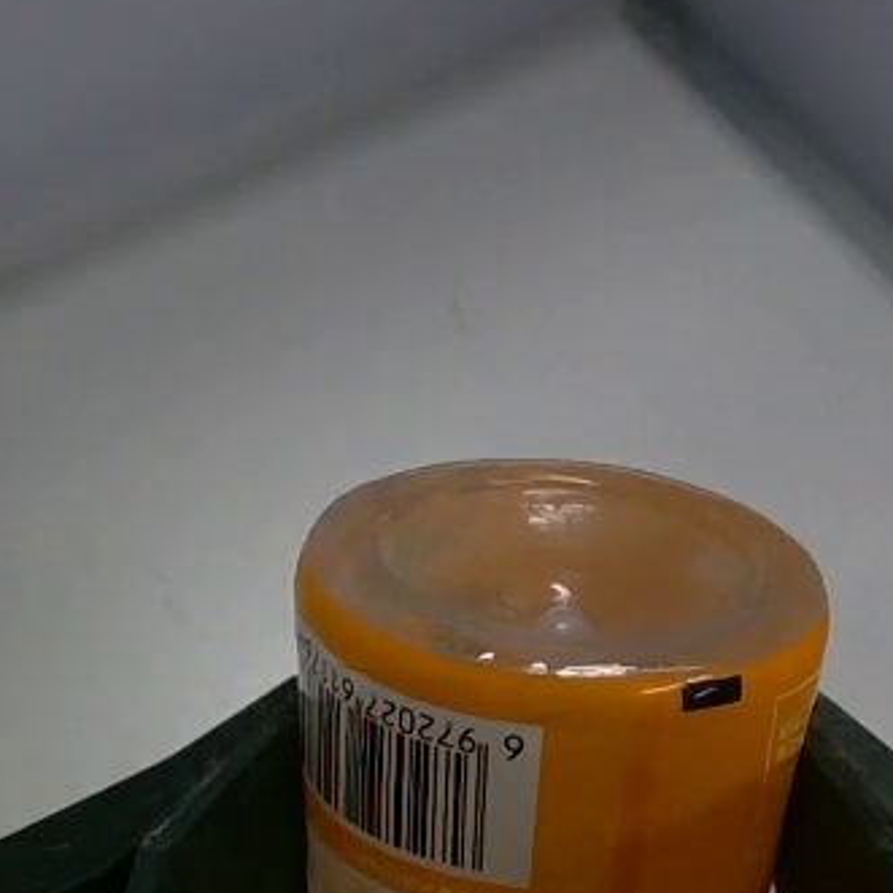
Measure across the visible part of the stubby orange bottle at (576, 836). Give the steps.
Actual size ≈ 5.3 cm
Endpoints: (306, 836), (778, 836)
Size in the image = 778 − 306 = 472 px
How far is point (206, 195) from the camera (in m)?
0.564
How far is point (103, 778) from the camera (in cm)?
44.9
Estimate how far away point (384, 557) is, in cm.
11.9
